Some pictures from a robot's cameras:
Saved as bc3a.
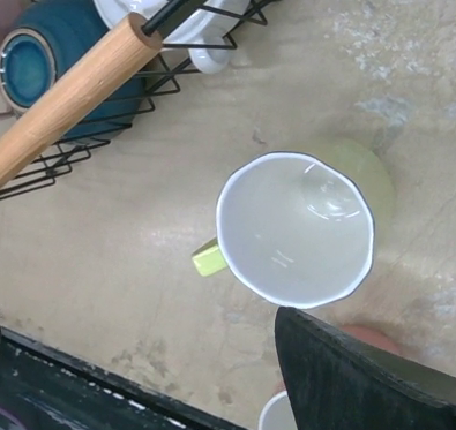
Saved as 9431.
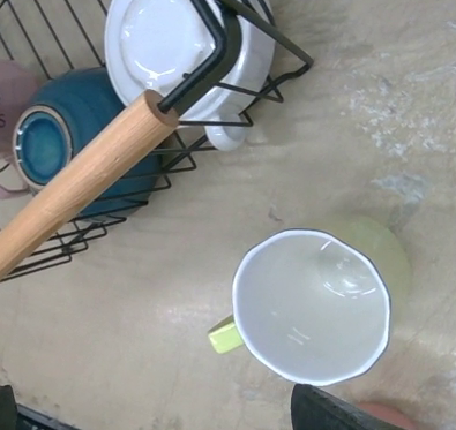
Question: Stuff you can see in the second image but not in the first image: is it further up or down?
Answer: Up.

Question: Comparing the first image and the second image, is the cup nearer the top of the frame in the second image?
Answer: No.

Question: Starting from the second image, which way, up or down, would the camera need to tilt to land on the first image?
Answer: Down.

